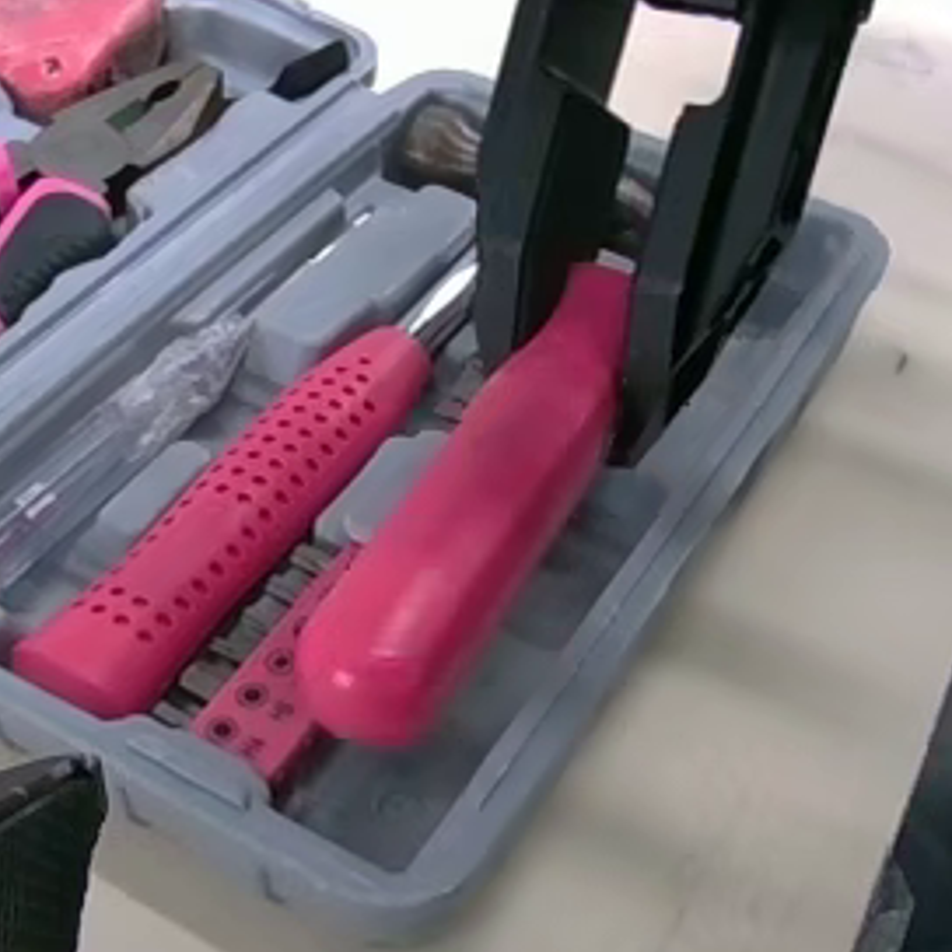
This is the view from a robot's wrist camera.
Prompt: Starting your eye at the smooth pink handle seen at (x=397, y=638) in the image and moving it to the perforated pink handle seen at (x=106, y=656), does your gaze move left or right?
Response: left

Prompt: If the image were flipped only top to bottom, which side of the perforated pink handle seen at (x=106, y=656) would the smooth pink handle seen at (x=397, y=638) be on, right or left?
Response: right

